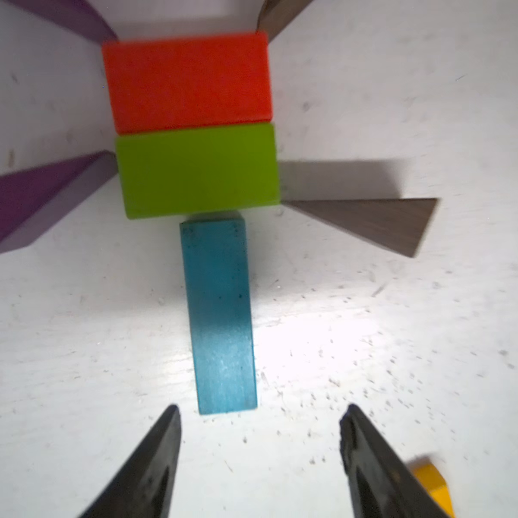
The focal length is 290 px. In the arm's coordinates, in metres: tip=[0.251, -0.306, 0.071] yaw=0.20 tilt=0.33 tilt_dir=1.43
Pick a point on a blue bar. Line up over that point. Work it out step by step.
Blue bar: pixel (214, 241)
Spot straight below the gripper: (249, 347)
Error right in the picture ≈ -0.016 m
Error up in the picture ≈ 0.049 m
Picture right, in the arm's axes = (cos(yaw), sin(yaw)) = (cos(0.20), sin(0.20)) = (0.980, 0.199)
Picture up, in the arm's axes = (-sin(yaw), cos(yaw)) = (-0.199, 0.980)
Move = error right × picture right + error up × picture up = -0.016 × (0.980, 0.199) + 0.049 × (-0.199, 0.980) = (-0.025, 0.045) m
New position = tip + move = (0.251, -0.306) + (-0.025, 0.045) = (0.226, -0.261) m
Distance to move = √((-0.025)² + 0.045²) = 0.051 m
Lined up before the move (within 0.02 m)? 0.051 ≥ 0.02, so no
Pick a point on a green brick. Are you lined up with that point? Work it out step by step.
Green brick: pixel (202, 169)
Spot straight below the gripper: (249, 347)
Error right in the picture ≈ -0.018 m
Error up in the picture ≈ 0.077 m
Picture right, in the arm's axes = (cos(yaw), sin(yaw)) = (cos(0.20), sin(0.20)) = (0.980, 0.199)
Picture up, in the arm's axes = (-sin(yaw), cos(yaw)) = (-0.199, 0.980)
Move = error right × picture right + error up × picture up = -0.018 × (0.980, 0.199) + 0.077 × (-0.199, 0.980) = (-0.033, 0.072) m
New position = tip + move = (0.251, -0.306) + (-0.033, 0.072) = (0.218, -0.234) m
Distance to move = √((-0.033)² + 0.072²) = 0.079 m
Lined up (within 0.02 m)? 0.079 ≥ 0.02, so no
